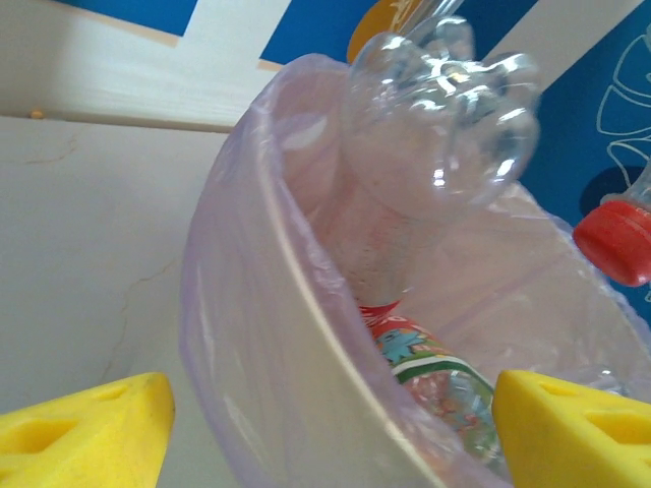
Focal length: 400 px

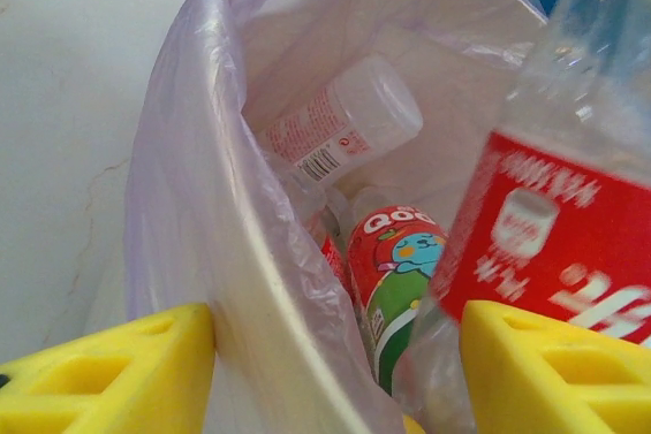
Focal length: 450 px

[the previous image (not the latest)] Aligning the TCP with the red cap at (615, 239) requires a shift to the right.
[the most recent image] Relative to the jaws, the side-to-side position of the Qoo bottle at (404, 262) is 3.3 centimetres to the right.
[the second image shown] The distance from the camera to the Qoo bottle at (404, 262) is 21.1 centimetres.
